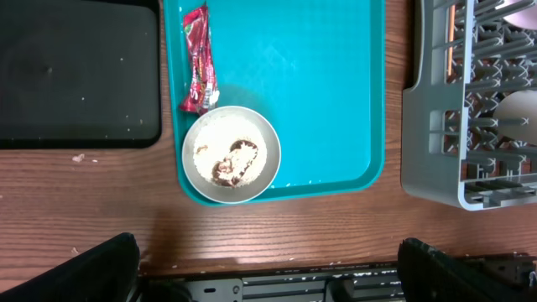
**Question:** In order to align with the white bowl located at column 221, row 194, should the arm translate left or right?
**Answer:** left

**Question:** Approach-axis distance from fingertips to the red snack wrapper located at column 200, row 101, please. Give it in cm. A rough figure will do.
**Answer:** about 25cm

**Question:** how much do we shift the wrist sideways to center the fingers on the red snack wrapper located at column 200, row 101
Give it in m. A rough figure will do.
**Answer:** 0.08m left

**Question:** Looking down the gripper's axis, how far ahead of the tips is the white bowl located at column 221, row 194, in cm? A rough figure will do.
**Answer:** about 22cm

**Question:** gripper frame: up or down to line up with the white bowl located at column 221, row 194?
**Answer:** down

